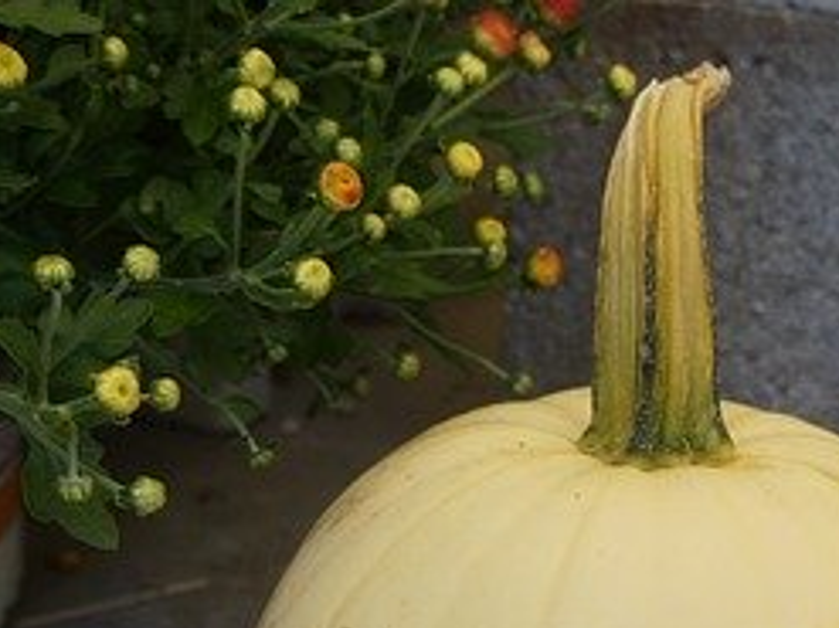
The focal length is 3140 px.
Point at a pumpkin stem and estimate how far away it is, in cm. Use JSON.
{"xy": [657, 286], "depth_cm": 79.7}
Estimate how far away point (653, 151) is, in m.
0.79
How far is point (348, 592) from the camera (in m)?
0.79
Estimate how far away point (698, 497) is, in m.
0.78
